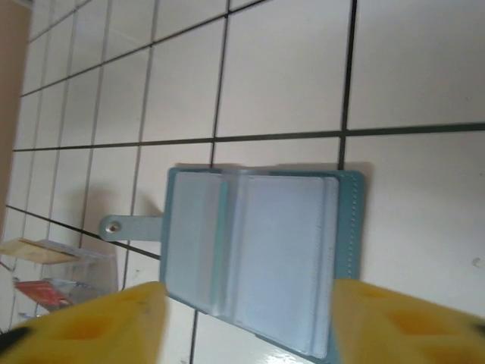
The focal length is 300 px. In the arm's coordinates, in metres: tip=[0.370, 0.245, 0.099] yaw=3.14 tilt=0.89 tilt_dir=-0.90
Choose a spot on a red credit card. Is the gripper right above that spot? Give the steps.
Red credit card: at (41, 291)
Spot straight below the gripper: (342, 273)
Gap right in the image ~ -0.263 m
Gap up in the image ~ -0.024 m
Image right, in the arm's axes = (cos(yaw), sin(yaw)) = (cos(3.14), sin(3.14)) = (-1.000, 0.002)
Image up, in the arm's axes = (-sin(yaw), cos(yaw)) = (-0.002, -1.000)
Move = gap right * image right + gap up * image up = -0.263 * (-1.000, 0.002) + (-0.024) * (-0.002, -1.000) = (0.263, 0.023) m
Goal = tip + move = (0.370, 0.245) + (0.263, 0.023) = (0.633, 0.268) m
Distance to move = sqrt(0.263**2 + 0.023**2) = 0.264 m
Lined up (within 0.02 m)? 0.264 >= 0.02, so no
